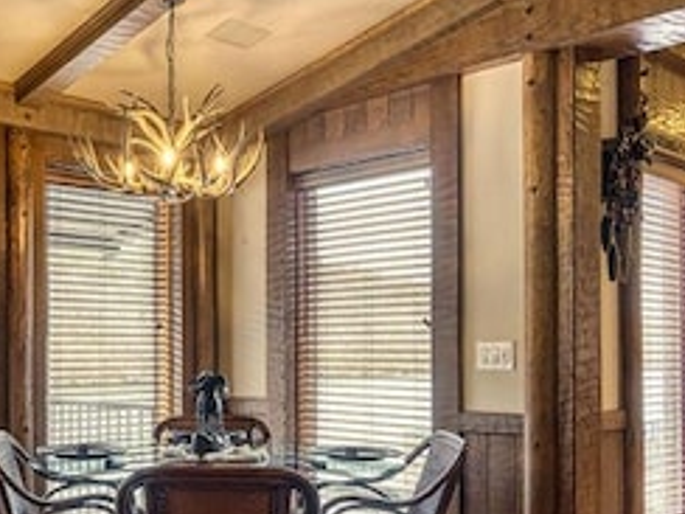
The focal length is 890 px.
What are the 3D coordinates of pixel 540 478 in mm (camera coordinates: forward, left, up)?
(3875, -803, -941)

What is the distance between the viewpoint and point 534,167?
13.3 feet

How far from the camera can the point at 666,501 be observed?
4931 millimetres

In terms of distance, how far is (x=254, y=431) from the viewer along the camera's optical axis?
13.2 feet

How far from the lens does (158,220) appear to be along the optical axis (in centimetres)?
498

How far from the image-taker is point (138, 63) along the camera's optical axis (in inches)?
173

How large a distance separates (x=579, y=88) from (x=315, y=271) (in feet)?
5.05

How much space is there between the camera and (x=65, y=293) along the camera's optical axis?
14.6 feet

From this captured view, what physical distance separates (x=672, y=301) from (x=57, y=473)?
3458 millimetres

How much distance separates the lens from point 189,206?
514 centimetres

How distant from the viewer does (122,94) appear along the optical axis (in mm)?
4607

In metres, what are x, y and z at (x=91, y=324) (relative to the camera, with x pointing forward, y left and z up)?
(4.55, 1.34, -0.35)

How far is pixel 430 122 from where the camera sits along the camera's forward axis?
444 centimetres

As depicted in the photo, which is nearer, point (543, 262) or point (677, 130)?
point (543, 262)

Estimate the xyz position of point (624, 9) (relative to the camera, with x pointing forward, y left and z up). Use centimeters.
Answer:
(375, -102, 91)

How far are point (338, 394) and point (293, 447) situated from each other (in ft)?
1.22

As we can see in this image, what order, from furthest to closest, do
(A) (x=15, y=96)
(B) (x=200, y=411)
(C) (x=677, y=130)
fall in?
1. (C) (x=677, y=130)
2. (A) (x=15, y=96)
3. (B) (x=200, y=411)

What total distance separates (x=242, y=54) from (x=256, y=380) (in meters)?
1.75

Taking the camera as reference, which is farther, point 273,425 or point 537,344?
point 273,425

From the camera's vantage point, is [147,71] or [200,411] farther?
[147,71]

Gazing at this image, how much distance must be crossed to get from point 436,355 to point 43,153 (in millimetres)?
2189

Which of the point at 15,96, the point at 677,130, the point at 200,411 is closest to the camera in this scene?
the point at 200,411

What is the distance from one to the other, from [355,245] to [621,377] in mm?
1406
